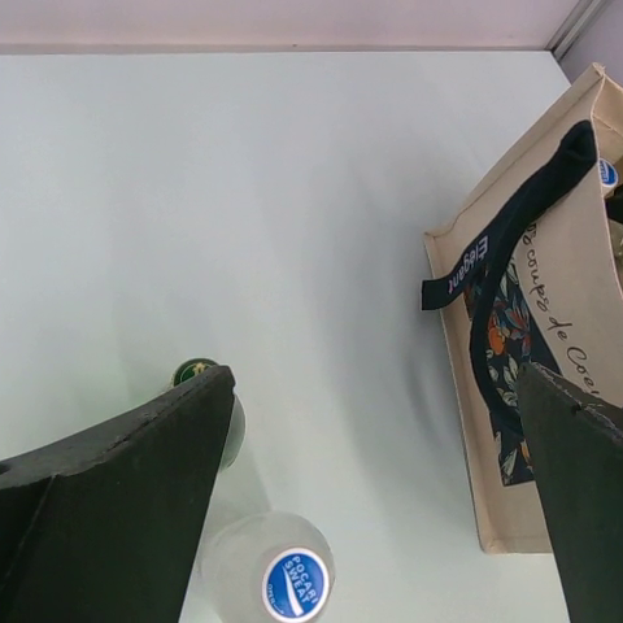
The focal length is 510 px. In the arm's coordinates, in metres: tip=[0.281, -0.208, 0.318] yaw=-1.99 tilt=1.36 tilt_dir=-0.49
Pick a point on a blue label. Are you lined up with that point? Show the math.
Blue label: pixel (295, 587)
Where the gripper would land, going straight down: (250, 500)
Error right in the picture ≈ 0.003 m
Error up in the picture ≈ -0.058 m
Picture right, in the arm's axes = (cos(yaw), sin(yaw)) = (cos(-1.99), sin(-1.99)) = (-0.407, -0.913)
Picture up, in the arm's axes = (-sin(yaw), cos(yaw)) = (0.913, -0.407)
Move = error right * picture right + error up * picture up = 0.003 * (-0.407, -0.913) + (-0.058) * (0.913, -0.407) = (-0.054, 0.021) m
Target = tip + move = (0.281, -0.208) + (-0.054, 0.021) = (0.227, -0.187) m
Distance to move = sqrt((-0.054)^2 + 0.021^2) = 0.058 m
Lined up (within 0.02 m)? 0.058 >= 0.02, so no
